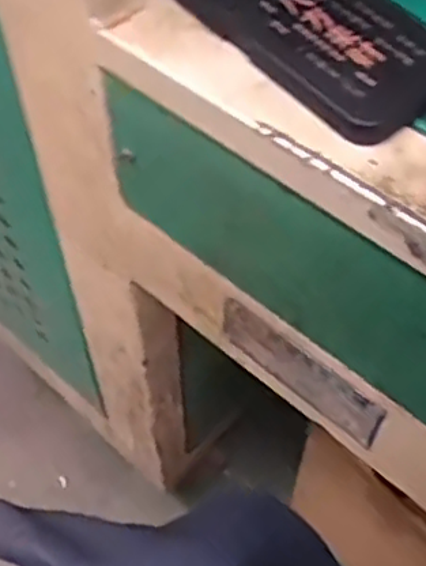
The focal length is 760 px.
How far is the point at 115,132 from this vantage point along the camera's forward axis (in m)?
0.48

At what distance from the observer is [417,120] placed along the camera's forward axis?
36.8cm

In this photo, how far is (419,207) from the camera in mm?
342

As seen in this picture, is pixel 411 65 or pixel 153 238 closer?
pixel 411 65

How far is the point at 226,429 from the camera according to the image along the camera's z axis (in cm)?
115.8

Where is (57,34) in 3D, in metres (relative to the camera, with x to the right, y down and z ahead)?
(-0.092, -0.147, 0.443)

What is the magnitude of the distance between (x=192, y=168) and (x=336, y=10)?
4.65 inches

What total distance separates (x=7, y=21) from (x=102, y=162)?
10.9 cm

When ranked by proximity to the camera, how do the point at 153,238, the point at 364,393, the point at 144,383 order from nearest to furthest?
1. the point at 364,393
2. the point at 153,238
3. the point at 144,383

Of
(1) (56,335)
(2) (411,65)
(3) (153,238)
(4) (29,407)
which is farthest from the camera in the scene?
(4) (29,407)

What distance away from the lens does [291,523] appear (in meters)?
0.50

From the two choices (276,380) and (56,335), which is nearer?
(276,380)

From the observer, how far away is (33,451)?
122.8 centimetres

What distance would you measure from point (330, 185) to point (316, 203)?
0.02 meters

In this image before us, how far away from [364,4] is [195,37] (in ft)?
0.30

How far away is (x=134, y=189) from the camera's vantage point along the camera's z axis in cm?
50.9

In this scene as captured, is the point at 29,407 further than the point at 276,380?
Yes

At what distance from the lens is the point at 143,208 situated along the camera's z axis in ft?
1.70

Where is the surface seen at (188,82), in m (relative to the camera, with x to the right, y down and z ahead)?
(-0.013, -0.104, 0.391)

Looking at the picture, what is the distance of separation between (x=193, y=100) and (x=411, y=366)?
18.6cm

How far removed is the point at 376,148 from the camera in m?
0.36

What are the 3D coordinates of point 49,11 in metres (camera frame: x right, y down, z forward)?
(-0.095, -0.157, 0.434)

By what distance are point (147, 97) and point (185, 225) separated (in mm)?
100
